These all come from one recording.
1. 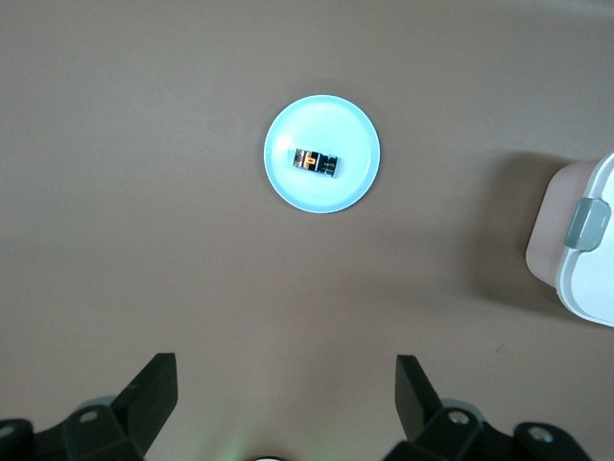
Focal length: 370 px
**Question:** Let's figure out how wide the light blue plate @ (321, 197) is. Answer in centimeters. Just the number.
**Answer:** 19

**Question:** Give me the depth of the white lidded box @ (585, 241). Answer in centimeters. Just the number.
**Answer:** 46

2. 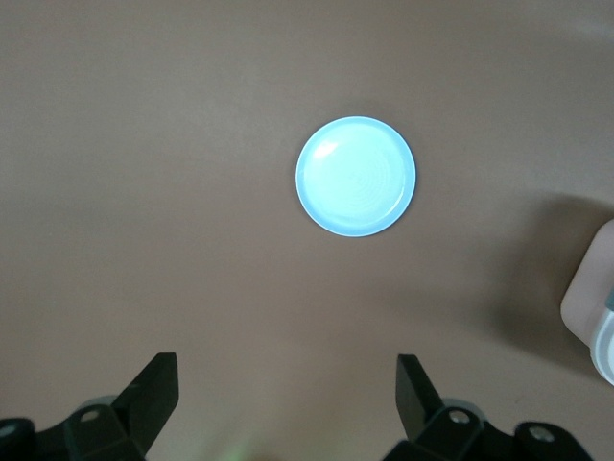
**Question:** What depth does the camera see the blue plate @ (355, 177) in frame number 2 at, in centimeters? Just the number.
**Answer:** 59

